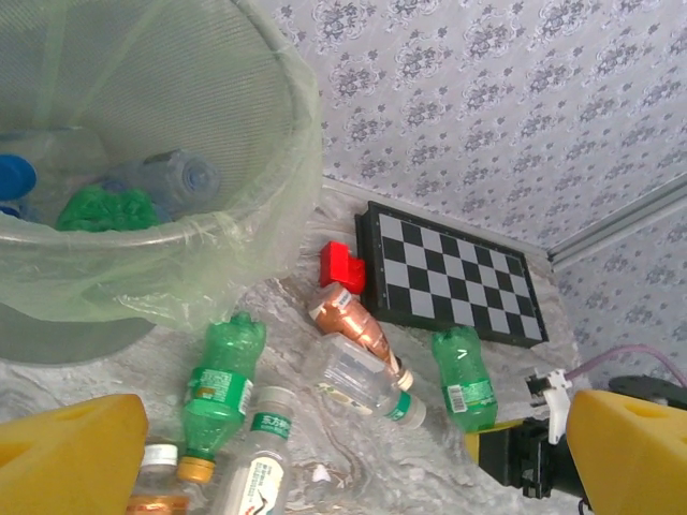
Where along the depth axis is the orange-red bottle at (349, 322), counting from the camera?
The depth is 50.4 cm.
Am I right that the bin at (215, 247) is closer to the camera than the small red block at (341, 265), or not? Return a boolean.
True
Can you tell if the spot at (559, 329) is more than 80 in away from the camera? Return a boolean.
False
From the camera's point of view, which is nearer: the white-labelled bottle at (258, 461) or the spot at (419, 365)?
Looks like the white-labelled bottle at (258, 461).
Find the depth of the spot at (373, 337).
51.7 cm from the camera.
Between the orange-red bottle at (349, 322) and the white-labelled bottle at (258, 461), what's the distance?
Roughly 18.5 cm.
